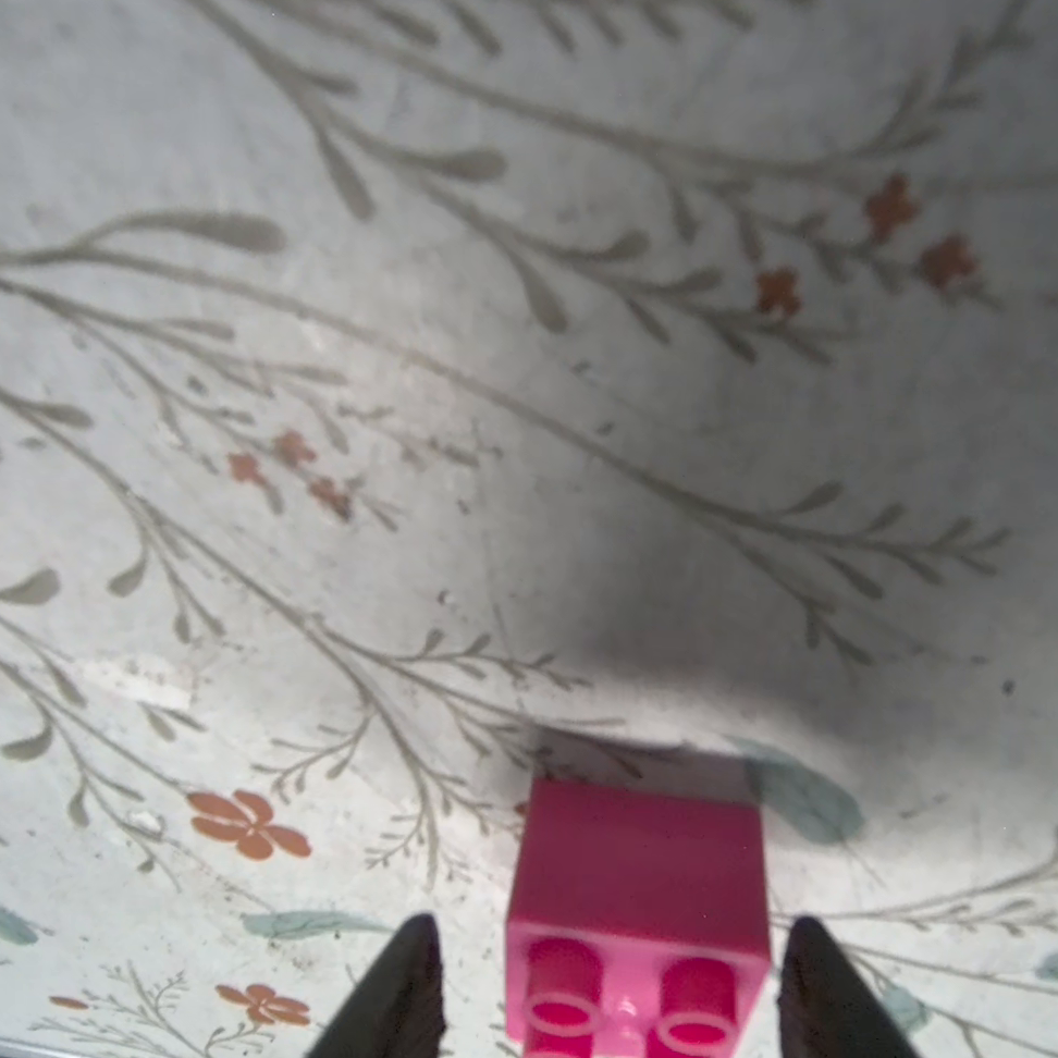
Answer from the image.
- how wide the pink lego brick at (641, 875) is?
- Approx. 3.1 cm.
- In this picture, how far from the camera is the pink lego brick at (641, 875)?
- Approx. 9.0 cm.
